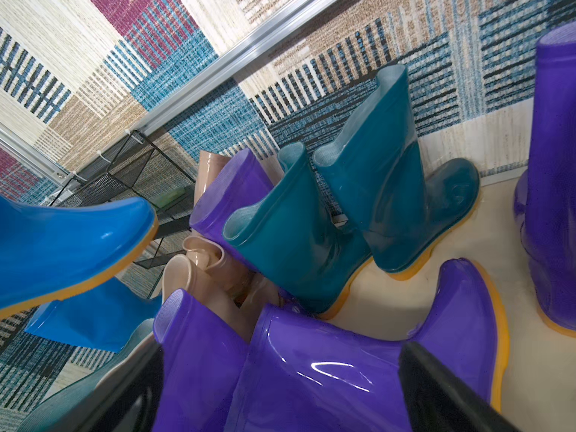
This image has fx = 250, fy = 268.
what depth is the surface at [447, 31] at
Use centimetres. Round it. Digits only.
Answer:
37
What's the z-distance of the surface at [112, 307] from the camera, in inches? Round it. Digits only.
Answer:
20
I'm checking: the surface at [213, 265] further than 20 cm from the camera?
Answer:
yep
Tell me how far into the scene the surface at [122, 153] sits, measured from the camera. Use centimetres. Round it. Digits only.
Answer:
57
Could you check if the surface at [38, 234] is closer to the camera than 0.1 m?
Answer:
nope
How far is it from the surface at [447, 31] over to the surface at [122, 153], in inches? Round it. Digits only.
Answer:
26
